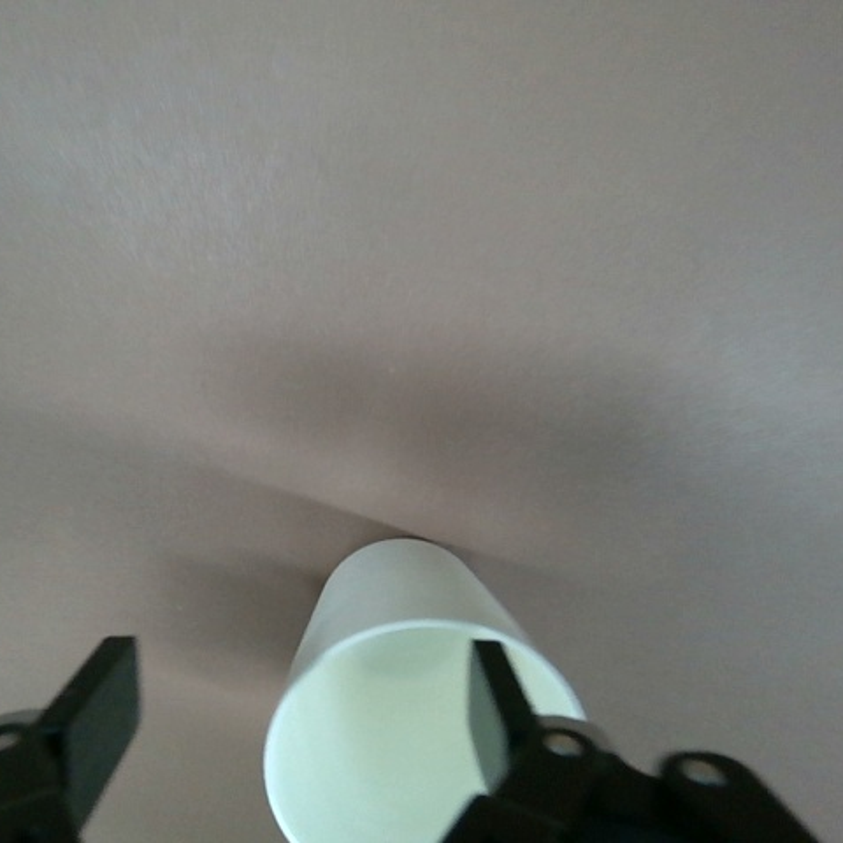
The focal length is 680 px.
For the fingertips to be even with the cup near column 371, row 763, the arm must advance 2.9 centimetres.
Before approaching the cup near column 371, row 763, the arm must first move 1.8 centimetres to the right and 3.7 centimetres down.
